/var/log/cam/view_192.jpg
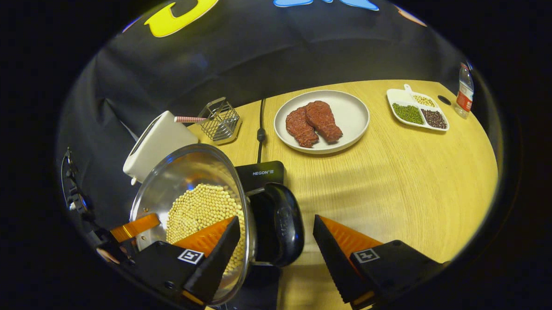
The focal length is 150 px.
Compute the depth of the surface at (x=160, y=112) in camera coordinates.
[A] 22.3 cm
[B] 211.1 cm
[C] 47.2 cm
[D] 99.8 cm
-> C
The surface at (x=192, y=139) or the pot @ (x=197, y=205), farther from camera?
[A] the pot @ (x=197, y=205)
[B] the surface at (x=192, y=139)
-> B
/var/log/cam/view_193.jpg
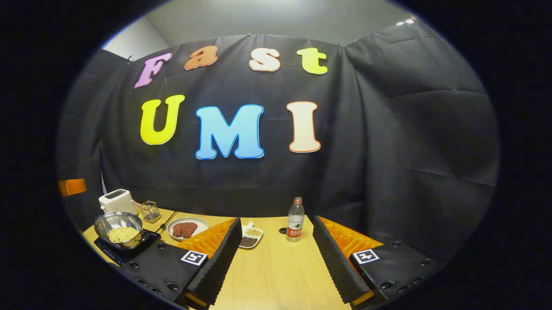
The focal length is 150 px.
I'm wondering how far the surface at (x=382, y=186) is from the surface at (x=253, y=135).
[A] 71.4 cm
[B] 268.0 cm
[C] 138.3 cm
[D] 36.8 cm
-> A
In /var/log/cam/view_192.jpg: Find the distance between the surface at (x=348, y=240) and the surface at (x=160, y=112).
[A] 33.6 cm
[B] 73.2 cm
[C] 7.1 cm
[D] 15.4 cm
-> B
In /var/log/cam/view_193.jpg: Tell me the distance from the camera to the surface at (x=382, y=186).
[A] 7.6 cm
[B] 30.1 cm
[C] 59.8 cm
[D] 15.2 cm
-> C
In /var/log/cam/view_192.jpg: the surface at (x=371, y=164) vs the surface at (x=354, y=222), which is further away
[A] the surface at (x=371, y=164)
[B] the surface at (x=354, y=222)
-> A
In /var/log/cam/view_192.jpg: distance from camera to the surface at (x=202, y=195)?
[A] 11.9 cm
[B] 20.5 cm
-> B
